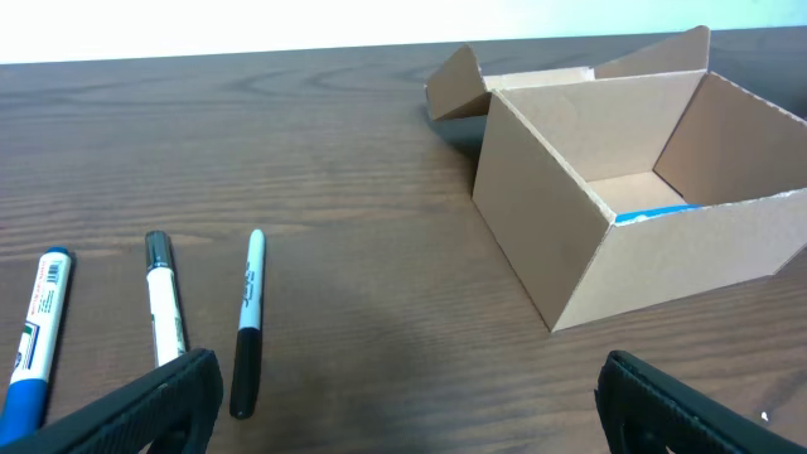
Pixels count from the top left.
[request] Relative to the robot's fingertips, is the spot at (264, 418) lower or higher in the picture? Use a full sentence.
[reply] The spot at (264, 418) is lower in the picture.
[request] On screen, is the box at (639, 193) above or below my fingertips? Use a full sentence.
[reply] In the photo, the box at (639, 193) is above the fingertips.
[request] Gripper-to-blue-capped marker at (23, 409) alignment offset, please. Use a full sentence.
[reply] Lining the jaws up with the blue-capped marker at (23, 409) requires a translation of 7.5 in to the left and 3.9 in down.
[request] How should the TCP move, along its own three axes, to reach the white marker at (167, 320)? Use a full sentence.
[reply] Using the gripper's own axes, the move from the fingertips to the white marker at (167, 320) is 5.5 in to the left, 3.2 in down and 4.7 in forward.
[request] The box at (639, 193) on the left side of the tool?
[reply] no
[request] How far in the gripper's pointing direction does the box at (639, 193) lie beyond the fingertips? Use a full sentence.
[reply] Looking down the gripper's axis, the fingertips are behind the box at (639, 193) by 10.7 in.
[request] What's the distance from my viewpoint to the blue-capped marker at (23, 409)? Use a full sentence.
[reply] Seen from the camera, the blue-capped marker at (23, 409) lies at a depth of 8.0 in.
